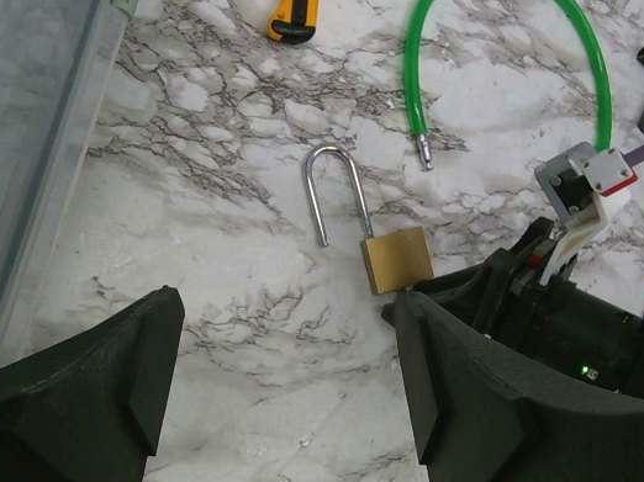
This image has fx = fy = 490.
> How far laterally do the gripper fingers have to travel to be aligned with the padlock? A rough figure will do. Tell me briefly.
Laterally, the padlock lies away from the gripper tips by 8 cm right.
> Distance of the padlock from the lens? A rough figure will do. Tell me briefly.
From where the picture was taken, the padlock is about 39 cm away.
